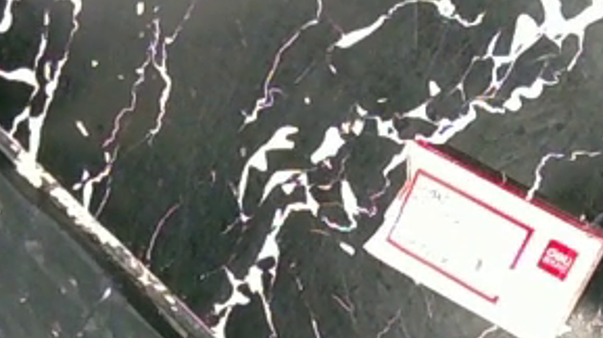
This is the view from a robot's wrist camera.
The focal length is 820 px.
approx. length of the small box @ (466,234) (m)	0.065
the small box @ (466,234)_width (m)	0.040
